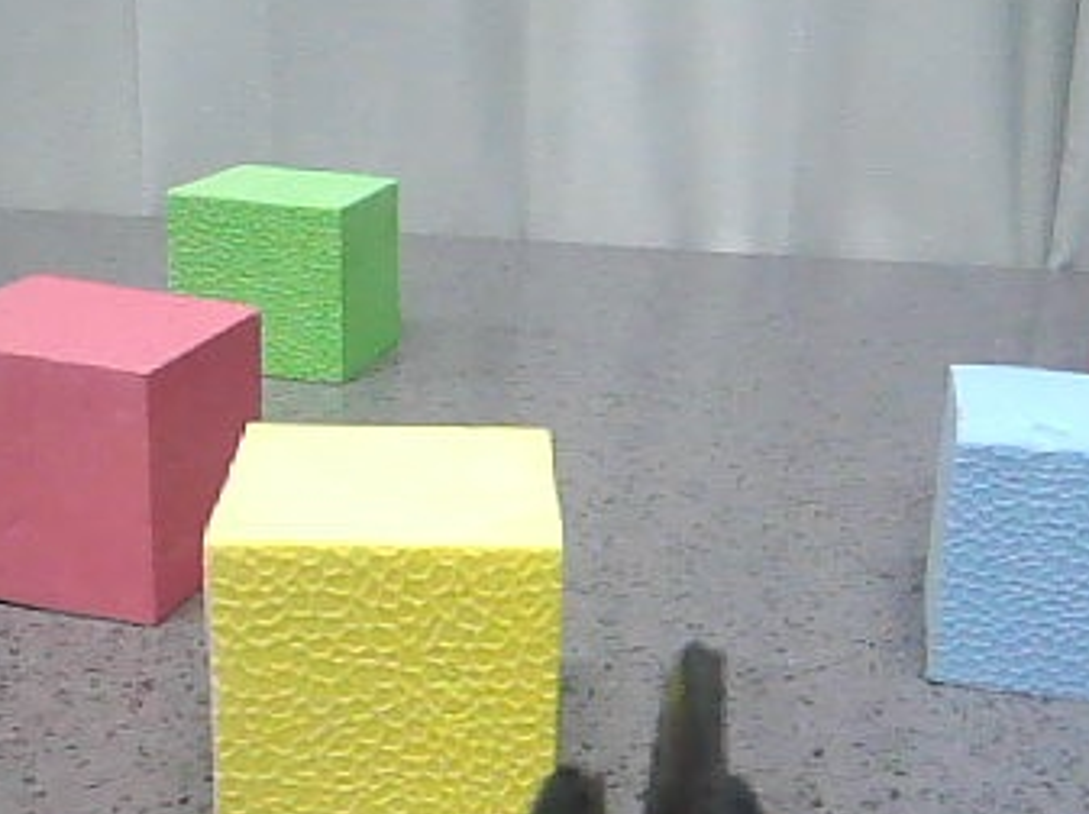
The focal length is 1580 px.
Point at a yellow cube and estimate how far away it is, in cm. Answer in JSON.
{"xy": [382, 557], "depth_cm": 26.4}
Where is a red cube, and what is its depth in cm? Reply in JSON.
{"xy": [72, 411], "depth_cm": 34.5}
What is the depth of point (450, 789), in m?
0.282
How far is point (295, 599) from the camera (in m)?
0.265
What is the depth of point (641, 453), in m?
0.495
